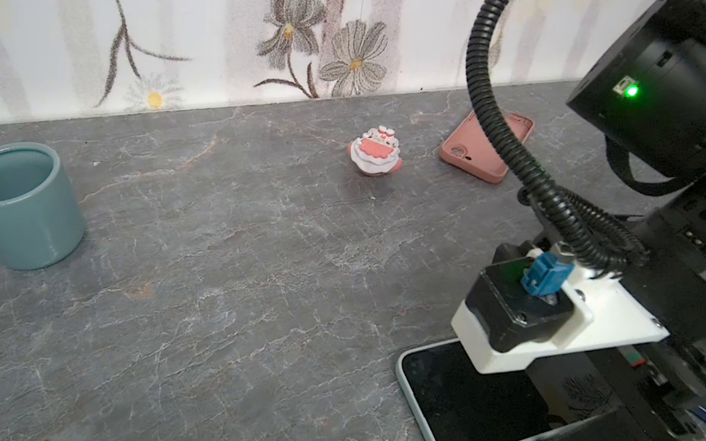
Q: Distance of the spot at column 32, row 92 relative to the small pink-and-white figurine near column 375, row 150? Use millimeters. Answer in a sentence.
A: It's about 434 millimeters.
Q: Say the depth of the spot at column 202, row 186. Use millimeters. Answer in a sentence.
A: It's about 410 millimeters away.
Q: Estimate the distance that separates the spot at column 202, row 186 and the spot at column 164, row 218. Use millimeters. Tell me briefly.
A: Close to 56 millimeters.
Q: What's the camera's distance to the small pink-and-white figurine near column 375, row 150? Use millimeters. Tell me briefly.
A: 441 millimeters.
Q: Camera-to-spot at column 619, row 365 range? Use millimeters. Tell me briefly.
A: 235 millimeters from the camera.
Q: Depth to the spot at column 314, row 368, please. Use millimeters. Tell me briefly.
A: Roughly 297 millimeters from the viewpoint.
